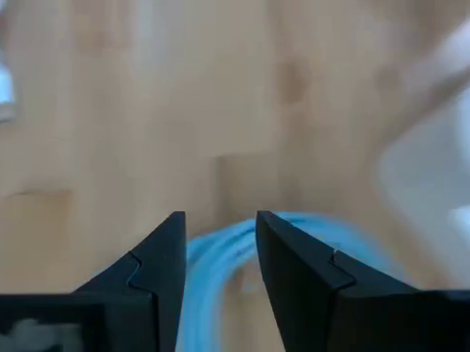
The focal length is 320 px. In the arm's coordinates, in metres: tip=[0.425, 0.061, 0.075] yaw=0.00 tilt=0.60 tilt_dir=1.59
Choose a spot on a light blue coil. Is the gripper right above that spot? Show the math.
Light blue coil: at (223, 259)
Where the gripper would land: (219, 237)
Error right in the picture ≈ 0.002 m
Error up in the picture ≈ -0.012 m
Picture right, in the arm's axes = (cos(yaw), sin(yaw)) = (cos(0.00), sin(0.00)) = (1.000, 0.000)
Picture up, in the arm's axes = (-sin(yaw), cos(yaw)) = (0.000, 1.000)
Move = error right × picture right + error up × picture up = 0.002 × (1.000, 0.000) + (-0.012) × (0.000, 1.000) = (0.002, -0.012) m
Goal = tip + move = (0.425, 0.061) + (0.002, -0.012) = (0.427, 0.049) m
Length of the move = √(0.002² + (-0.012)²) = 0.012 m
Lined up (within 0.02 m)? 0.012 < 0.02, so yes
